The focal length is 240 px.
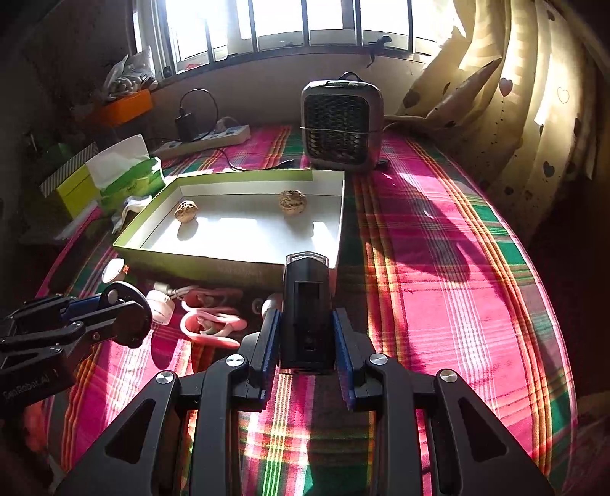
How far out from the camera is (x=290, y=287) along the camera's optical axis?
120 mm

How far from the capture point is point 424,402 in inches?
2.38

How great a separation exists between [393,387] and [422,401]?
0.014 metres

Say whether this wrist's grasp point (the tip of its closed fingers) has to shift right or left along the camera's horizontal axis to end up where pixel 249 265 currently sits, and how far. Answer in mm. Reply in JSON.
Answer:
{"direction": "left", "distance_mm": 40}

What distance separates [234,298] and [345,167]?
0.238 meters

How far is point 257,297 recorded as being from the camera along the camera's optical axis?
7.21 inches

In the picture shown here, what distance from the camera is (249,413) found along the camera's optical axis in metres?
0.126

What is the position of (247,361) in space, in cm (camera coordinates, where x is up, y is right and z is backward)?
(-3.8, -2.0, -7.7)

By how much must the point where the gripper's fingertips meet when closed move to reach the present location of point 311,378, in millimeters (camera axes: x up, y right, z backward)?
(-45, 5, -12)

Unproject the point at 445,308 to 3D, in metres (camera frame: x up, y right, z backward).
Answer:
(-0.043, 0.118, -0.165)

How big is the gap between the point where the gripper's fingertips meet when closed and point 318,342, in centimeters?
2.7

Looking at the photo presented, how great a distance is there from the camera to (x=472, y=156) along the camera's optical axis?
0.517 meters

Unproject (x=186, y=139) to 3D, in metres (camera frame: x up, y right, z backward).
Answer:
(0.284, -0.285, -0.473)

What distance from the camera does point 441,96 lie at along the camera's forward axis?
1.297 feet

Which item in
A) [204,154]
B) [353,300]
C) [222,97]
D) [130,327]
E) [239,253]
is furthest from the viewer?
[222,97]

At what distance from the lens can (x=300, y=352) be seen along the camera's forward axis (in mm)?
100

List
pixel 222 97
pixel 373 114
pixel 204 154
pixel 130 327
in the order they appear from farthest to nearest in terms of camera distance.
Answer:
pixel 222 97 > pixel 204 154 > pixel 373 114 > pixel 130 327

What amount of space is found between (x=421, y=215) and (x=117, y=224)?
43.1 centimetres

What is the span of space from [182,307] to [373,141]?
29.3 cm

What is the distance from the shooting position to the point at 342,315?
0.359 ft

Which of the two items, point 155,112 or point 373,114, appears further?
point 155,112

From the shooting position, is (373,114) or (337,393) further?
(373,114)

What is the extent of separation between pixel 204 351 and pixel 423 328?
169 millimetres

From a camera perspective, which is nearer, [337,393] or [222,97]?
[337,393]

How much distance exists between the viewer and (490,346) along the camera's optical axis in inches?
5.27

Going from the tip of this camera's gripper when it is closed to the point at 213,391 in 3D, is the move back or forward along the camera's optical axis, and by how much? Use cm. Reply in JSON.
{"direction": "back", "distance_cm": 6.8}

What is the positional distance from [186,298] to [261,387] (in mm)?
133
